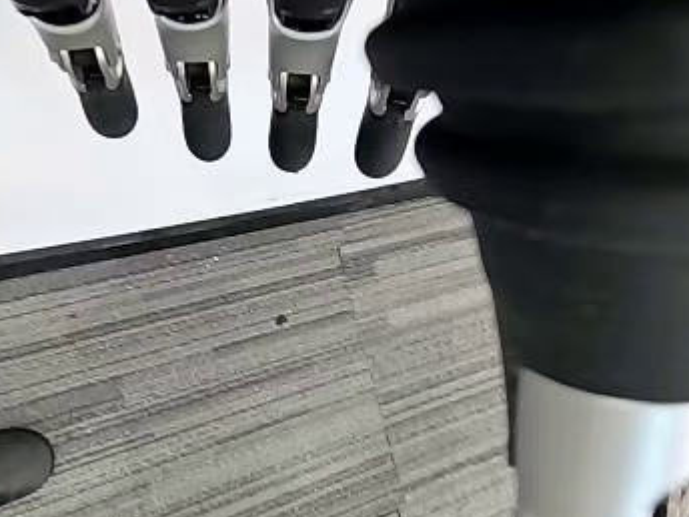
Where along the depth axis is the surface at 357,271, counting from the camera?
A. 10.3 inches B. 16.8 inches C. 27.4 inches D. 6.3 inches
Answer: C. 27.4 inches
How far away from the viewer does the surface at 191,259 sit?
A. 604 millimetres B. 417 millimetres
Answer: A. 604 millimetres
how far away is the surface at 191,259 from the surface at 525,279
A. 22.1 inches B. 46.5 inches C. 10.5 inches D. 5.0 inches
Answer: A. 22.1 inches
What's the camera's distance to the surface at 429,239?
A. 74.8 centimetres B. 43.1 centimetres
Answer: A. 74.8 centimetres
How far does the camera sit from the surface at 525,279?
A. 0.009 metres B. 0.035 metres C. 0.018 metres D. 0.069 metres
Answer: D. 0.069 metres
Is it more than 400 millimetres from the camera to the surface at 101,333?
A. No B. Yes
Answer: B. Yes
